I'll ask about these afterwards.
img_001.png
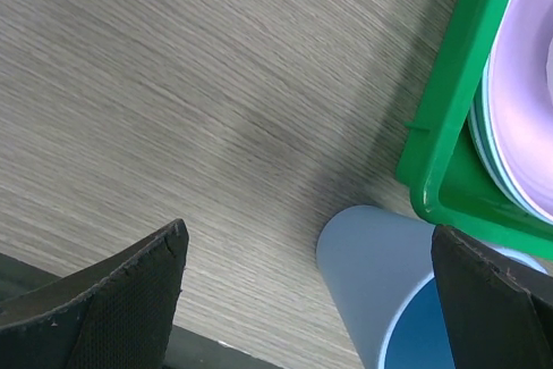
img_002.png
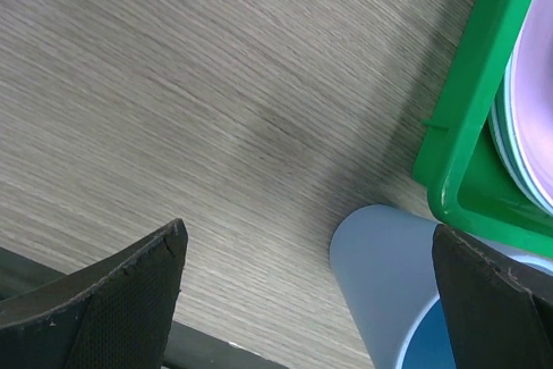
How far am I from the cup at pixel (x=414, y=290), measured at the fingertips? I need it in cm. About 4.9 cm.
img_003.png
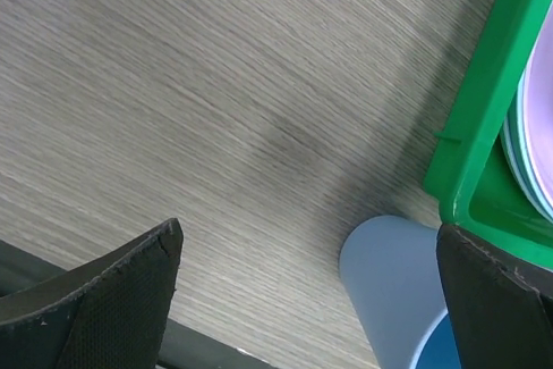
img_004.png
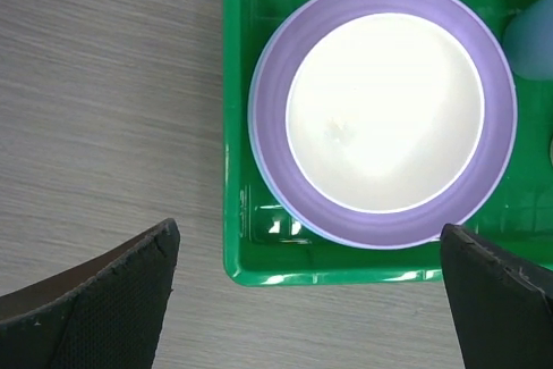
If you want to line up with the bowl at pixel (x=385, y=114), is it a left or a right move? Right.
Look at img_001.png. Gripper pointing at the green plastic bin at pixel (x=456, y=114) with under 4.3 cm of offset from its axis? No.
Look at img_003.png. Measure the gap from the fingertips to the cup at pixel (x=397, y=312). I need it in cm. About 5.6 cm.
